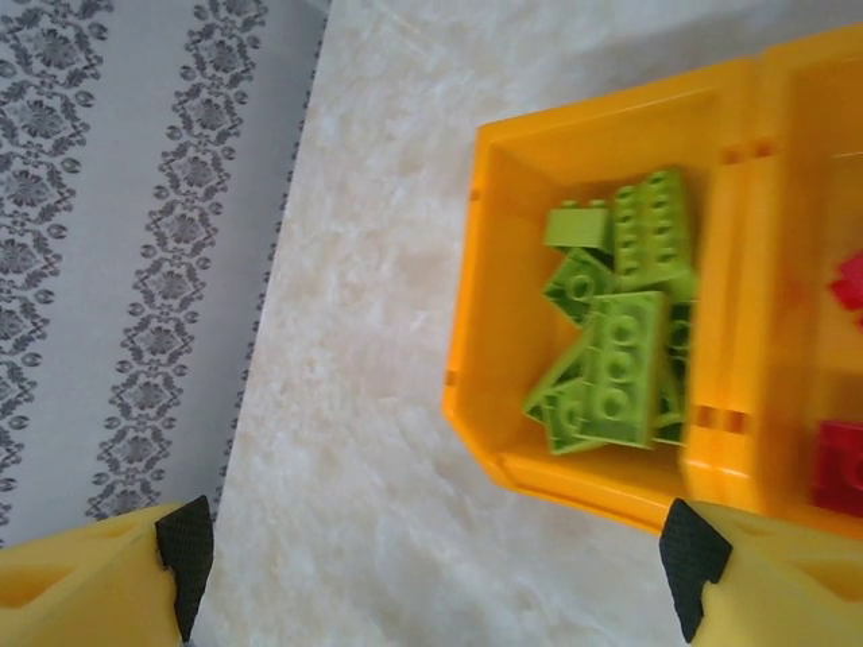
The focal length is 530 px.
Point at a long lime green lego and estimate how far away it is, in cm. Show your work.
Pixel: (651, 216)
Edges: (613, 243), (689, 234)
Size in the image = sqrt((689 - 613)^2 + (243 - 234)^2) = 77 px
Real size ≈ 3.4 cm
Depth = focal length * real size / size in the image = 530 * 3.4 / 77 = 23.4 cm
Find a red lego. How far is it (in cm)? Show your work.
Pixel: (838, 488)
Edges: (837, 422), (837, 511)
Size in the image = 511 - 422 = 89 px
Real size ≈ 3.2 cm
Depth = focal length * real size / size in the image = 530 * 3.2 / 89 = 19.1 cm
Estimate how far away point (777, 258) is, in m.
0.168
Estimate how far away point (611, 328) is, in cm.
23.0
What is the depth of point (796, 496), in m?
0.197
